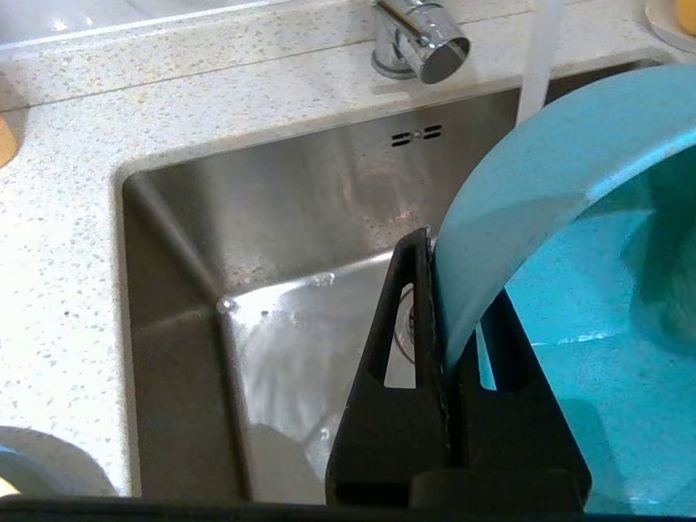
1. Estimate how far from the lens the surface at (329, 422) is. Use cm. Roughly is fine. Answer in JSON.
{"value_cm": 46}
2. closer one? the surface at (255, 377) / the surface at (280, 155)
Answer in JSON.
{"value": "surface at (280, 155)"}
3. Depth reading at the surface at (425, 137), in cm? Roughly is fine. Answer in JSON.
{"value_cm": 45}
4. What's the z-distance of the surface at (364, 122) from the camera, in cm? Roughly is fine. Answer in JSON.
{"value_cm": 42}
5. Find the distance between the surface at (55, 197) and the camera. Use cm. Roughly is fine. Answer in JSON.
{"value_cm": 38}
6. Estimate how far from the lens the surface at (69, 423) is. Use cm. Roughly is fine. Answer in JSON.
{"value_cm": 28}
